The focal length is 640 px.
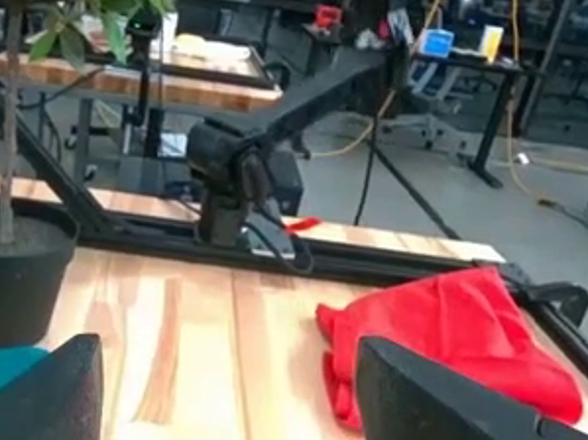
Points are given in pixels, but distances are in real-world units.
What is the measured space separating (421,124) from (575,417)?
4.616 metres

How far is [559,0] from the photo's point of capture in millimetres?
4569

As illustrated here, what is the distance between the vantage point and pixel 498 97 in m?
4.706

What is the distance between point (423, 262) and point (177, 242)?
30.4 centimetres

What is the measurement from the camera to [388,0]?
0.780m

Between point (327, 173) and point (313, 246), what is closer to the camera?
point (313, 246)

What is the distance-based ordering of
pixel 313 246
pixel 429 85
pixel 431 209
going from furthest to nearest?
pixel 429 85 → pixel 431 209 → pixel 313 246

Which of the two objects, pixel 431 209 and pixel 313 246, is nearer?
pixel 313 246

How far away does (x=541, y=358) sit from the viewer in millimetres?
595

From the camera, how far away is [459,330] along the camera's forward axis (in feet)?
2.057

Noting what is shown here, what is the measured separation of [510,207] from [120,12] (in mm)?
3925

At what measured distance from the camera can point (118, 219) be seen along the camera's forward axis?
28.45 inches

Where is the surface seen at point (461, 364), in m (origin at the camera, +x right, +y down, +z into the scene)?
(0.141, 0.126, 0.582)

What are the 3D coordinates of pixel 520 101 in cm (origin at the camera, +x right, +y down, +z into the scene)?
(156.2, -83.2, 491.7)

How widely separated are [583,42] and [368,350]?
5.152 m

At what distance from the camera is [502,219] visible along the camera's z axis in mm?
3859

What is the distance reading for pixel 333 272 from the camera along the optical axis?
0.750m
